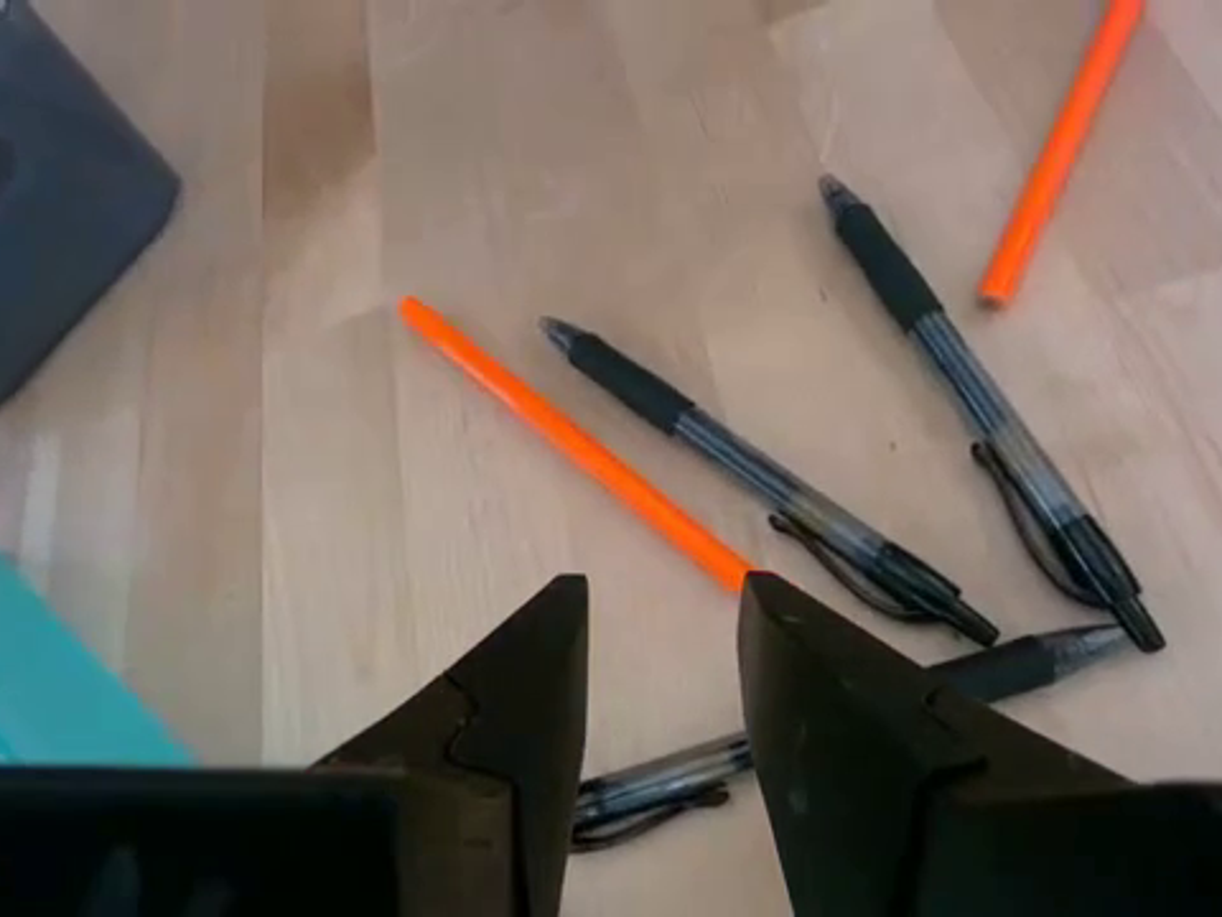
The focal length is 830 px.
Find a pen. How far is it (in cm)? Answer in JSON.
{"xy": [1062, 536], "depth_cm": 17.7}
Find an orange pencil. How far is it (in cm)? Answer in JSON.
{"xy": [589, 454], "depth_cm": 22.0}
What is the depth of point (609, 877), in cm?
18.4
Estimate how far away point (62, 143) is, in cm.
26.9
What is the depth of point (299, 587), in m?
0.238
